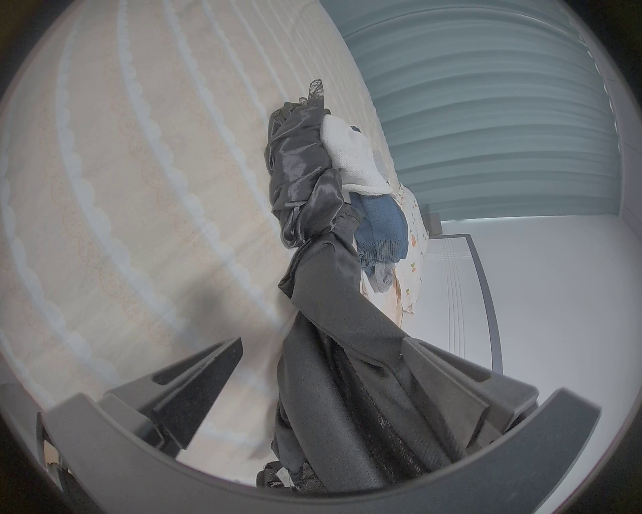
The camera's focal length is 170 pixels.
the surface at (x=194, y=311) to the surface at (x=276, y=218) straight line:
14 centimeters
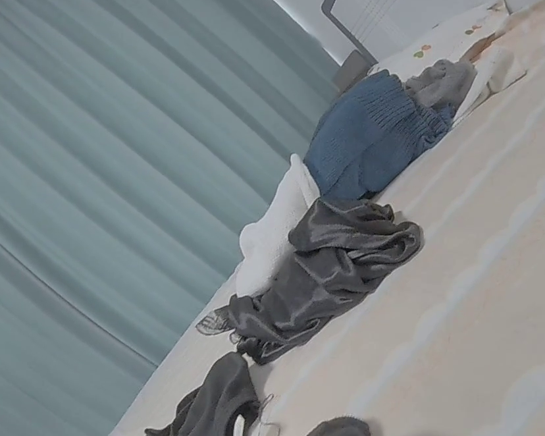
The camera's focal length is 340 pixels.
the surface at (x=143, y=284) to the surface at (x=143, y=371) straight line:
47 centimeters
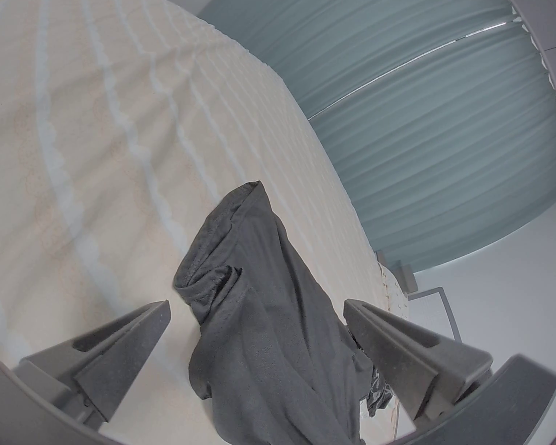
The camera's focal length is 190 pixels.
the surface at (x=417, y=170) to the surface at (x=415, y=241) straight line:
65 centimeters
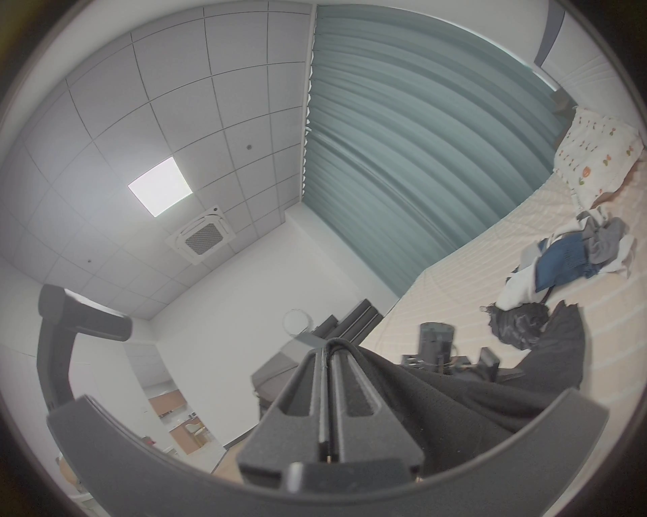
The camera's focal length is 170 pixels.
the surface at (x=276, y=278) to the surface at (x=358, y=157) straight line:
253 centimeters
